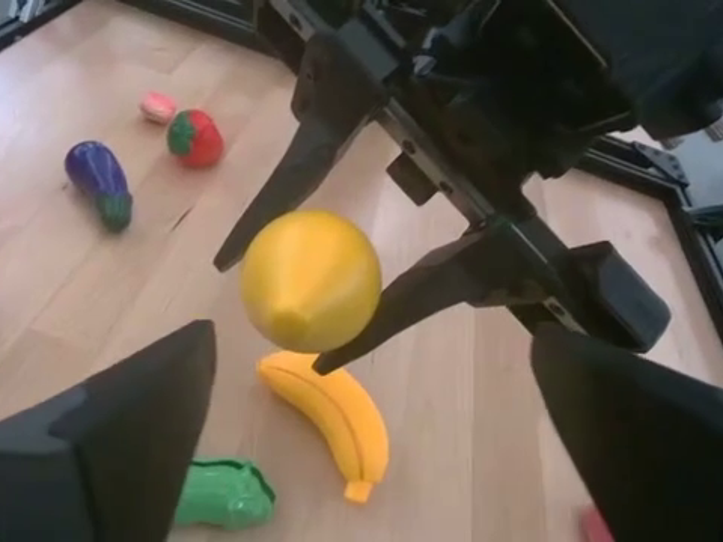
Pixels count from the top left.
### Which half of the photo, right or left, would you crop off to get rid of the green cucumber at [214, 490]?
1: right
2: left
2: left

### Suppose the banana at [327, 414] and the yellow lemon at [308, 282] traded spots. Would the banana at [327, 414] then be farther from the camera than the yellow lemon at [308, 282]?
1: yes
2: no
2: no

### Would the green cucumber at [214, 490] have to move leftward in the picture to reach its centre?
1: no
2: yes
1: no

